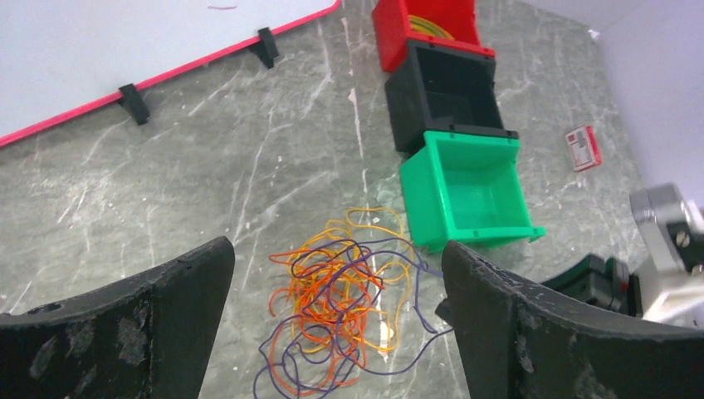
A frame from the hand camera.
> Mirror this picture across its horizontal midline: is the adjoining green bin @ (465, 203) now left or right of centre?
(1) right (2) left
(1) right
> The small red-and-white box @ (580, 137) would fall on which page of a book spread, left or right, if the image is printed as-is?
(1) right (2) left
(1) right
